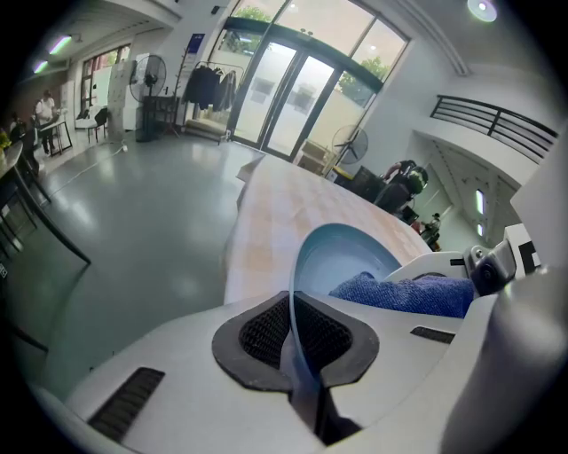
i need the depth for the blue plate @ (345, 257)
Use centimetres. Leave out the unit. 16.5
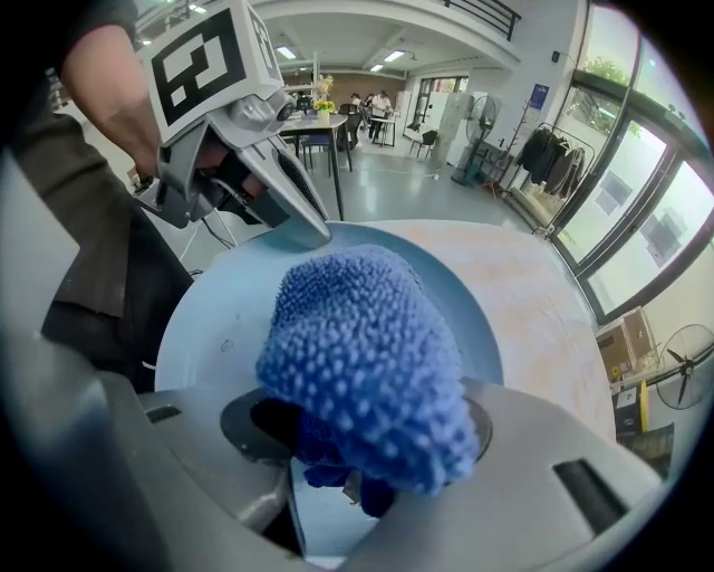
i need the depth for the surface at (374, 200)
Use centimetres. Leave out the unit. 165.0
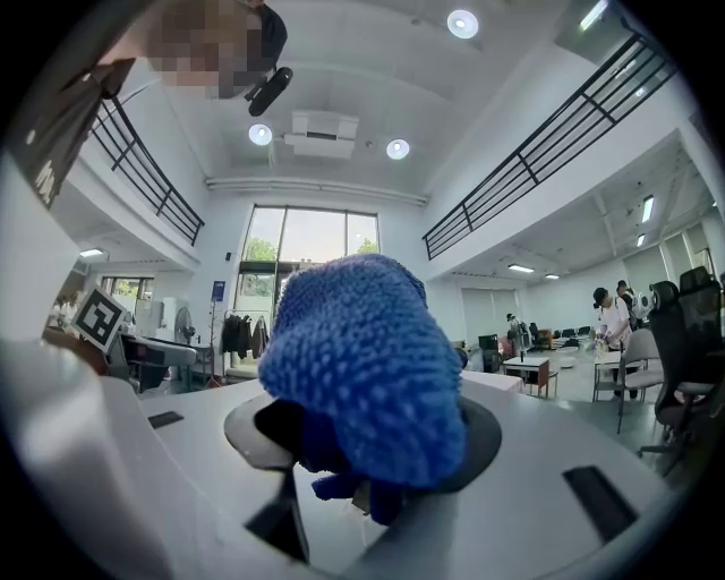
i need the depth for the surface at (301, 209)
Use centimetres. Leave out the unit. 438.9
